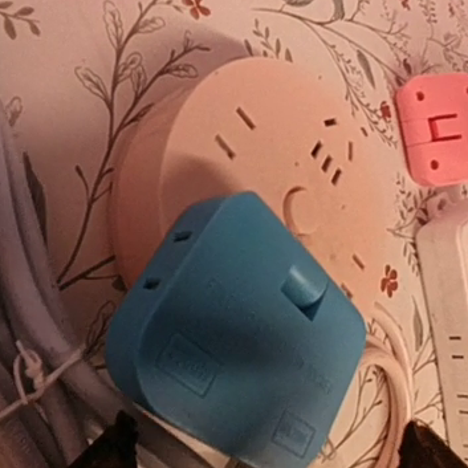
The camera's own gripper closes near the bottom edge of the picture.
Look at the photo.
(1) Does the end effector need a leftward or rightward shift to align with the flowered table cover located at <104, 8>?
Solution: My answer: left.
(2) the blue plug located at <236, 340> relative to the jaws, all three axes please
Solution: The move is 0.007 m left, 0.022 m up and 0.013 m forward.
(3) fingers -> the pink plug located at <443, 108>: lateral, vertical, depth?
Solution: Move the gripper 0.100 m right, 0.042 m up and 0.183 m forward.
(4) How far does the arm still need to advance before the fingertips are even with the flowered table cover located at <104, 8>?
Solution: The flowered table cover located at <104, 8> is 0.082 m ahead.
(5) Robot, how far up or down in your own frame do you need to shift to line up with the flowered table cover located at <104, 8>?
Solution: Go 0.094 m up.
